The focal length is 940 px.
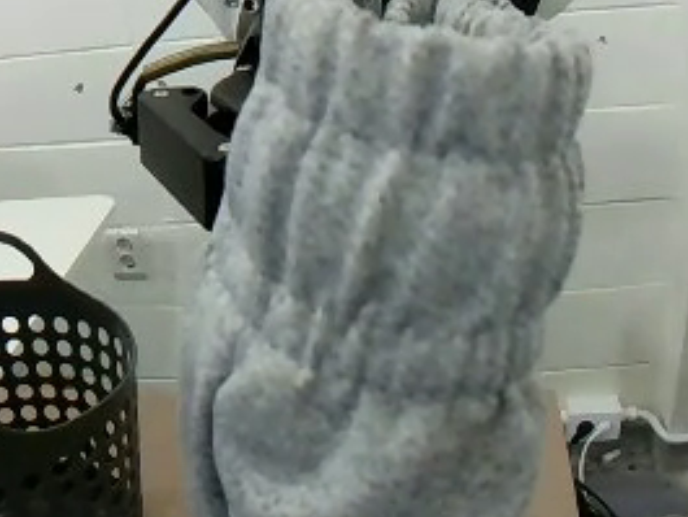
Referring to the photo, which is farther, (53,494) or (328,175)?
(53,494)

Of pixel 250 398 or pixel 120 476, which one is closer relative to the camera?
pixel 250 398

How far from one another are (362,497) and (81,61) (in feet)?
5.811

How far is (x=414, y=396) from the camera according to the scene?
0.287 ft

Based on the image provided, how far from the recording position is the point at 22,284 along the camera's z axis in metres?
0.717

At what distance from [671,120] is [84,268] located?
1125 mm

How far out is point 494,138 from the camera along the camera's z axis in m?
0.081

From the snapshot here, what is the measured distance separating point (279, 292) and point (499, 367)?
0.87 inches

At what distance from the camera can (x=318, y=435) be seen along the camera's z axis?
9.1 cm

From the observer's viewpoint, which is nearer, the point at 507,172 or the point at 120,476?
the point at 507,172

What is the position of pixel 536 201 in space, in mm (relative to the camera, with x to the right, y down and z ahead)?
(17, -5, 83)

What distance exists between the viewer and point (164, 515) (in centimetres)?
76.3

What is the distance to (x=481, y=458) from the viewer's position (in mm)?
90

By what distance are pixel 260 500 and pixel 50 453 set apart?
1.647 ft

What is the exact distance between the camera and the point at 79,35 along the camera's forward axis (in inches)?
67.74

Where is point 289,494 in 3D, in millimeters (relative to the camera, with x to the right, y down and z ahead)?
(-5, 24, 92)

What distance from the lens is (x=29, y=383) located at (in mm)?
730

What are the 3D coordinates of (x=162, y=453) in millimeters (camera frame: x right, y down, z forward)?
(-163, 181, 844)

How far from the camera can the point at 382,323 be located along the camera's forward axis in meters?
0.086

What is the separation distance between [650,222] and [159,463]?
1.295 metres

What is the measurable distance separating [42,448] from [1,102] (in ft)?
4.591
